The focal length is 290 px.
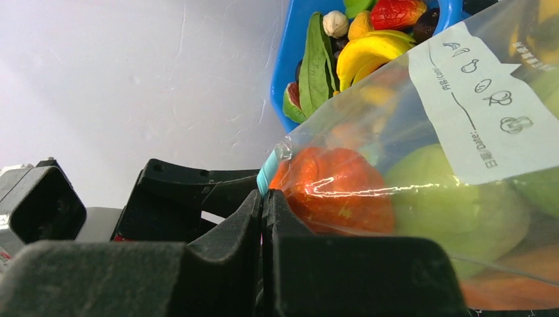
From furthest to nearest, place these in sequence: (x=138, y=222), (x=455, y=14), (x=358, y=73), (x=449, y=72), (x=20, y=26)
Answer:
(x=20, y=26) → (x=358, y=73) → (x=455, y=14) → (x=138, y=222) → (x=449, y=72)

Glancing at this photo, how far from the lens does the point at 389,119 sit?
0.132 meters

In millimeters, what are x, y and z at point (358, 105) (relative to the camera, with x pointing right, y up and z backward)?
(41, 29, -151)

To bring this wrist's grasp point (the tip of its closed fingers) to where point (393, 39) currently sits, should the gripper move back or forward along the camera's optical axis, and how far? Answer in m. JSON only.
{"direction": "forward", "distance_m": 0.207}

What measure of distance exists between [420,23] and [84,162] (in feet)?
2.096

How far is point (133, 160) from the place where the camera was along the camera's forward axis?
0.605 metres

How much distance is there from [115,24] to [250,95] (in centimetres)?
29.5

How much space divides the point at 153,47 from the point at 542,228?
25.00 inches

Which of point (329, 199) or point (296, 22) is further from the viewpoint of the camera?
point (296, 22)

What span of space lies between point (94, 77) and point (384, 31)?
1.727 feet

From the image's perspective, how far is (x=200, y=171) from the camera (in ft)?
0.684

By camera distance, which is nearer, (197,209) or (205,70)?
(197,209)

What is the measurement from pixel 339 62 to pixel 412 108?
1.180 feet

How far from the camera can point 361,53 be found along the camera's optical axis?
0.412m

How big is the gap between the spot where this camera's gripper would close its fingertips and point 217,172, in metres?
0.067

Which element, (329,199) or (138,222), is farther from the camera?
(138,222)

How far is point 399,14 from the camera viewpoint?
15.74 inches

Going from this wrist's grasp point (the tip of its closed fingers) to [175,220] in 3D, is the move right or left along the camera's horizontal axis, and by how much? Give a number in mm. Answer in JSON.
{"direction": "left", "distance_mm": 63}

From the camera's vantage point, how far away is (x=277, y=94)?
644 mm

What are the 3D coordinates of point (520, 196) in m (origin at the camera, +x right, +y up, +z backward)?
(0.078, -0.011, -0.091)

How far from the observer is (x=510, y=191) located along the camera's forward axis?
0.092 metres

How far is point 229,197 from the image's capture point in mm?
202

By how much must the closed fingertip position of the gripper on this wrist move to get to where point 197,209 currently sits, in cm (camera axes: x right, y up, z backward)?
(-5.2, -1.8, -5.9)

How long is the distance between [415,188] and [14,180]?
0.606 feet

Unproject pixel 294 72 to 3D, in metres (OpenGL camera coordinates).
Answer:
(0.032, 0.193, -0.625)

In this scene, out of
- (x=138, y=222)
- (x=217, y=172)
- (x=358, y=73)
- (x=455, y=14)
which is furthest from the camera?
(x=358, y=73)

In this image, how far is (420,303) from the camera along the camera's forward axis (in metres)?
0.029
